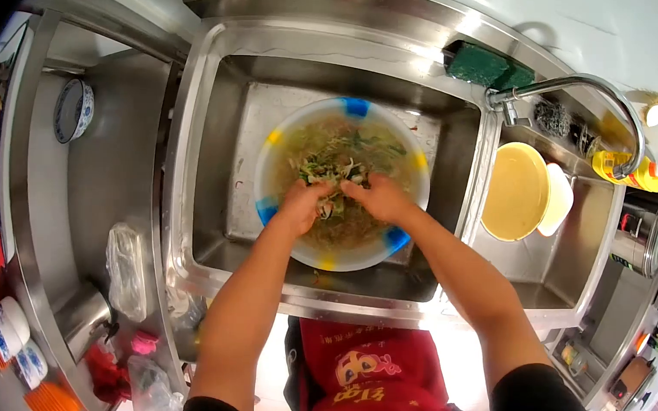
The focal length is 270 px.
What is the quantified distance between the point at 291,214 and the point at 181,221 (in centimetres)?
23.1

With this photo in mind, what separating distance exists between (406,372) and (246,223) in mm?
523

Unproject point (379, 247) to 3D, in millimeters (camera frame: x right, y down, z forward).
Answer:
(114, 95, 594)

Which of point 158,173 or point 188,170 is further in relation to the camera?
point 158,173

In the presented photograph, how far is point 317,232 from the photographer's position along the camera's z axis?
602mm

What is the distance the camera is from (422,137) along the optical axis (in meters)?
0.612

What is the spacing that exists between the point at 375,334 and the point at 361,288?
11.7 cm

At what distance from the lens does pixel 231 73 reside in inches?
18.59

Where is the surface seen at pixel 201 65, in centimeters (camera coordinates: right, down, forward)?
(-24.3, -26.5, 40.6)

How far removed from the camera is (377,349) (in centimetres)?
50.9

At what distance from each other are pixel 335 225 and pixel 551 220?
26.06 inches

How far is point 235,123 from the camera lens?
1.922 feet

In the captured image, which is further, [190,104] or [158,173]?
[158,173]

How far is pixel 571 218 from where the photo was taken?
1.986ft

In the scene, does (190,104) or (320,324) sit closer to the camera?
(190,104)

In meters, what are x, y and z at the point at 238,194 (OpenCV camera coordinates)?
(-0.231, -0.032, 0.648)

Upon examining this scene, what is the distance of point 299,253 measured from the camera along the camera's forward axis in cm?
57.7

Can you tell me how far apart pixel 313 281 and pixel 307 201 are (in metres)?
0.182

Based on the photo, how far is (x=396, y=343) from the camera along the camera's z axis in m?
0.530

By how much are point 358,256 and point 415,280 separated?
0.152 metres

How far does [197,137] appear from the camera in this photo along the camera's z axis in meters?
0.436
